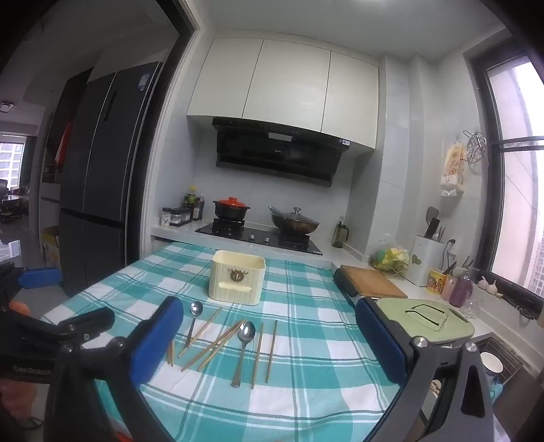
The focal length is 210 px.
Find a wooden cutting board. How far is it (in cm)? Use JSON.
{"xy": [369, 281], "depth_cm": 75.5}
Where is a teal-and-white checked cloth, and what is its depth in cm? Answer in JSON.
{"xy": [327, 389], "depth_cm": 31.0}
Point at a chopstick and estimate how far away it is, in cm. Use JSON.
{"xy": [220, 309], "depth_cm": 54.0}
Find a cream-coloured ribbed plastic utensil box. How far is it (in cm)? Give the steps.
Pixel: (237, 276)
Opposite edges: (211, 273), (263, 282)
Span in the image = sqrt((263 - 211)**2 + (282 - 273)**2) = 53 px
Real span ~ 15.2 cm
Depth = focal length * real span / span in the image = 210 * 15.2 / 53 = 60.2 cm
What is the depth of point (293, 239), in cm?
128.8
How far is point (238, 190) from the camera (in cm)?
156.3
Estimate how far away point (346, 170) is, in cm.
151.5
